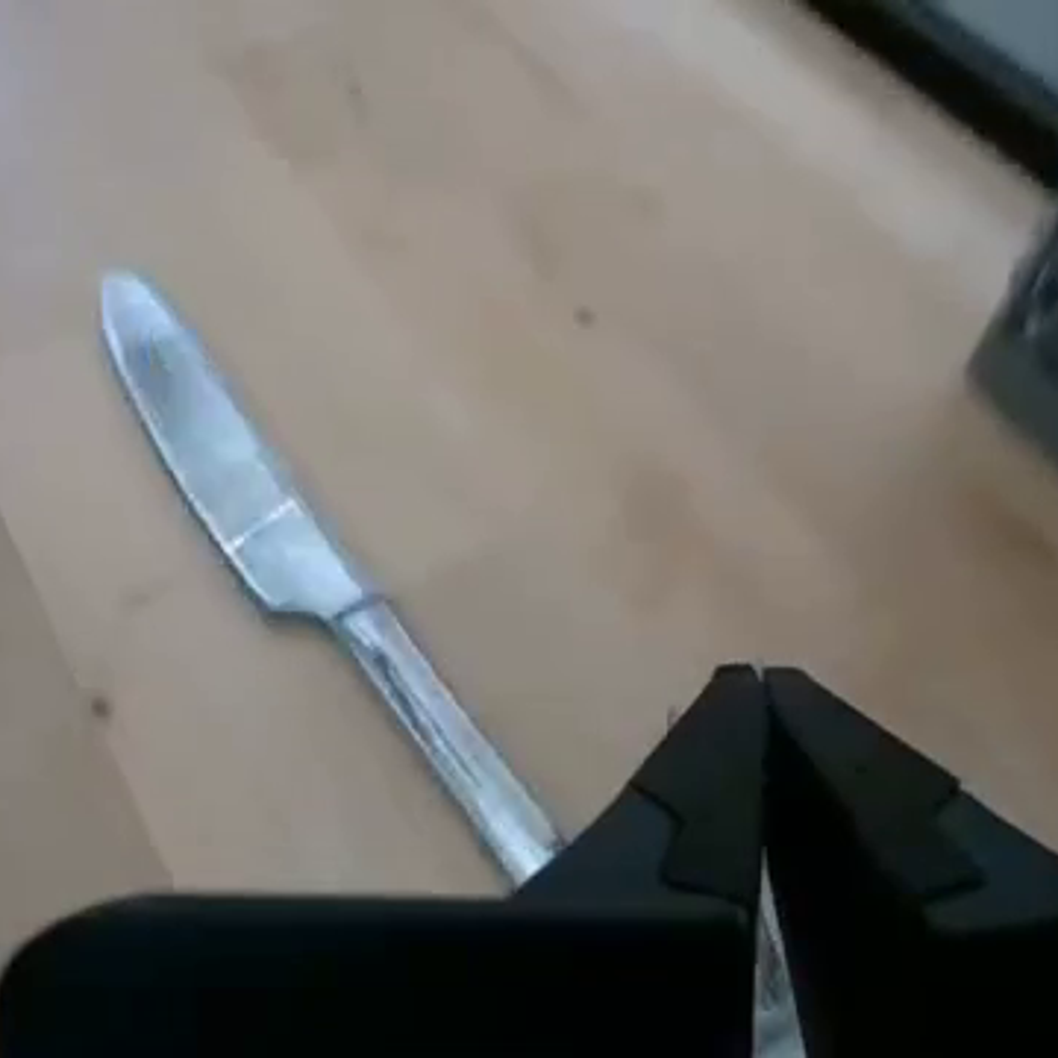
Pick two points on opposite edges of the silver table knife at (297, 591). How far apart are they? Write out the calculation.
True size ≈ 1.8 cm
Edge pixels: (270, 611), (346, 556)
Size in the image = √((346 − 270)² + (611 − 556)²) = 94 px
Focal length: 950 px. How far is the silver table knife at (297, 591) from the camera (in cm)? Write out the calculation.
Depth = focal length × true size ÷ size in the image = 950 × 1.8 ÷ 94 = 18.2 cm
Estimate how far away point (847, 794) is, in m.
0.072
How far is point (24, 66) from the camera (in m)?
0.261
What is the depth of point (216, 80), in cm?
27.1
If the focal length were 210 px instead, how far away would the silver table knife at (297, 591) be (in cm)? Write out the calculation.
Depth = focal length × true size ÷ size in the image = 210 × 1.8 ÷ 94 = 4.0 cm
